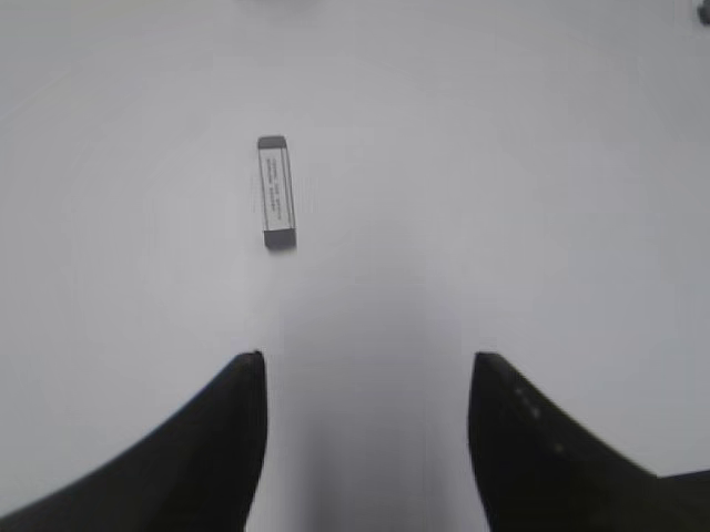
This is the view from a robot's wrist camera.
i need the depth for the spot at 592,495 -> 6.8 cm
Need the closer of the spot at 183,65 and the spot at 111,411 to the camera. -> the spot at 111,411
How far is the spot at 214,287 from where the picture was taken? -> 25.6 cm
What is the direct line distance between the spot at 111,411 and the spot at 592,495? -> 22.6 cm
